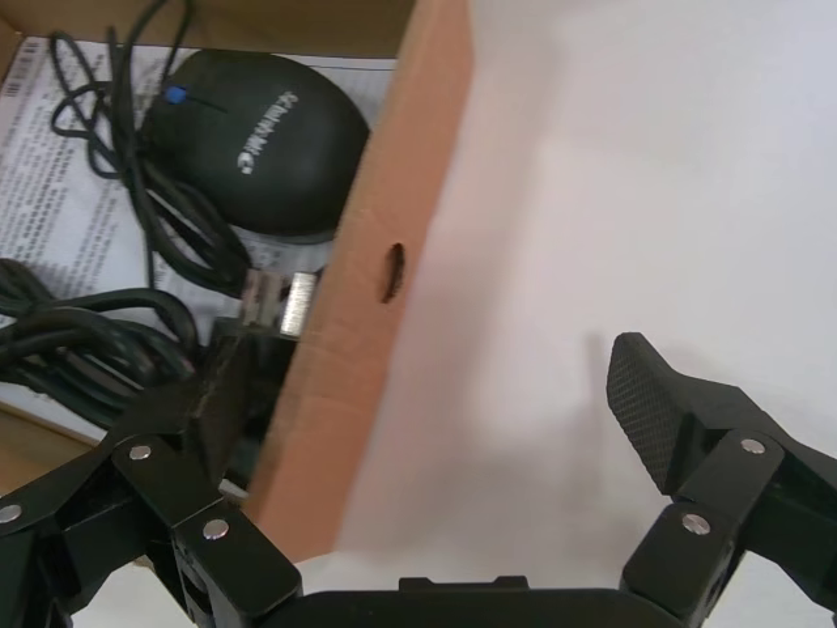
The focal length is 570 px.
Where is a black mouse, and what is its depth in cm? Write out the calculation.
Pixel: (254, 130)
Edge pixels: (224, 217), (281, 58)
Span in the image = sqrt((281 - 224)^2 + (217 - 58)^2) = 169 px
True span: about 5.8 cm
Distance from the camera = focal length * true span / span in the image = 570 * 5.8 / 169 = 19.6 cm
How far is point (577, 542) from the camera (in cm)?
17.1
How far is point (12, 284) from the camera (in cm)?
23.1
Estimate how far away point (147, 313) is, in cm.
22.2
